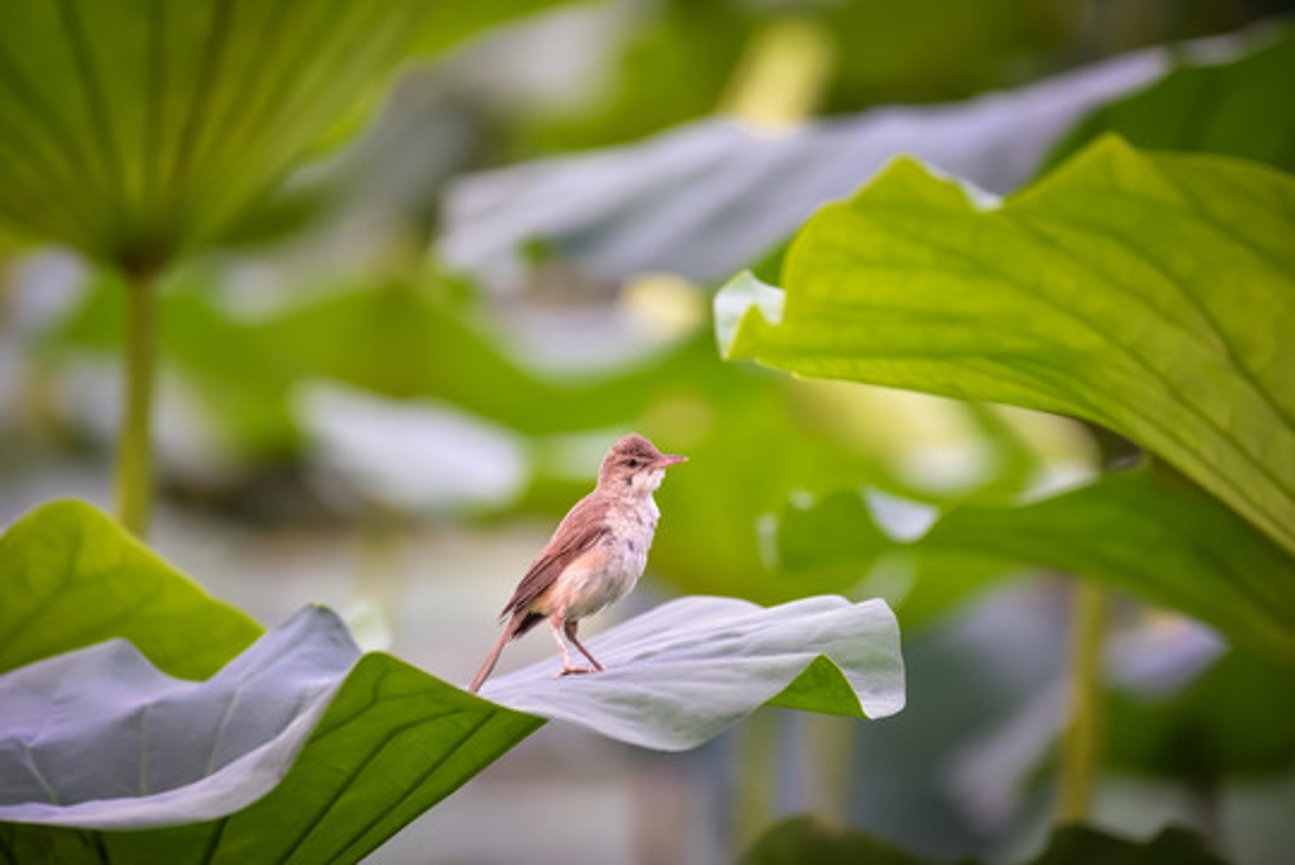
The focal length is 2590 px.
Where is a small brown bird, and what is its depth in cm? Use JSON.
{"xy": [589, 553], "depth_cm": 143.5}
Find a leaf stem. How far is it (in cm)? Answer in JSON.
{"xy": [138, 404], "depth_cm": 211.5}
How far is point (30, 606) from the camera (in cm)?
169.9
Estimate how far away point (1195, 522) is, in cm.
178.2
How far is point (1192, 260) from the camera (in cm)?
154.8
